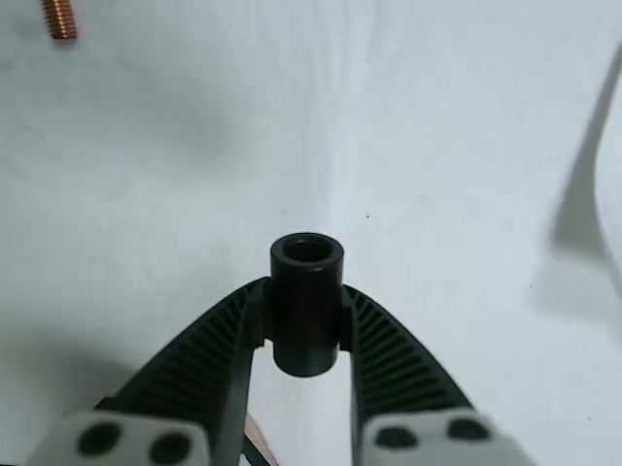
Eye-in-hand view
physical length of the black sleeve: 0.045 m
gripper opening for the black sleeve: 0.022 m
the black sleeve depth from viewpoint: 0.124 m
